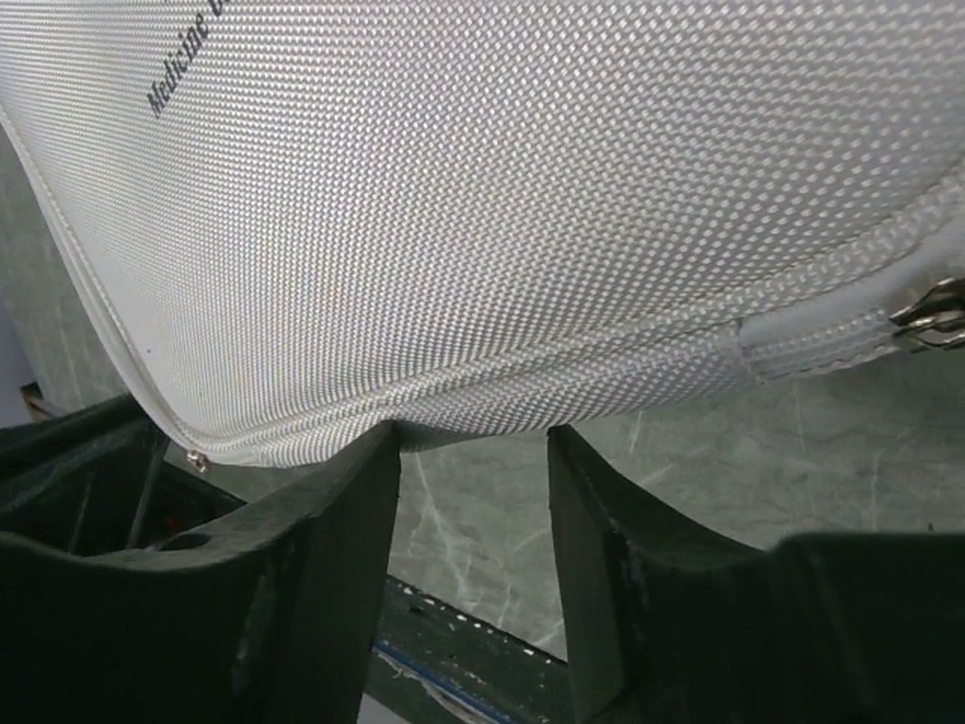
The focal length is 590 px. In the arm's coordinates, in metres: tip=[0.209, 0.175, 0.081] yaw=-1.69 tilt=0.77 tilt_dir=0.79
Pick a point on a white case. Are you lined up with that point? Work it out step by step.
White case: pixel (454, 219)
Going straight down, the gripper lands at: (473, 432)
Gap right in the image ≈ 0.006 m (measured in the arm's xy plane; from this camera angle, the point appears left of the landing spot)
Gap up in the image ≈ 0.056 m
Image right, in the arm's axes = (cos(yaw), sin(yaw)) = (cos(-1.69), sin(-1.69)) = (-0.119, -0.993)
Image up, in the arm's axes = (-sin(yaw), cos(yaw)) = (0.993, -0.119)
Move = gap right × image right + gap up × image up = 0.006 × (-0.119, -0.993) + 0.056 × (0.993, -0.119) = (0.055, -0.013) m
New position = tip + move = (0.209, 0.175) + (0.055, -0.013) = (0.264, 0.162) m
Length of the move = √(0.055² + (-0.013)²) = 0.057 m
Lined up (within 0.02 m)? 0.057 ≥ 0.02, so no
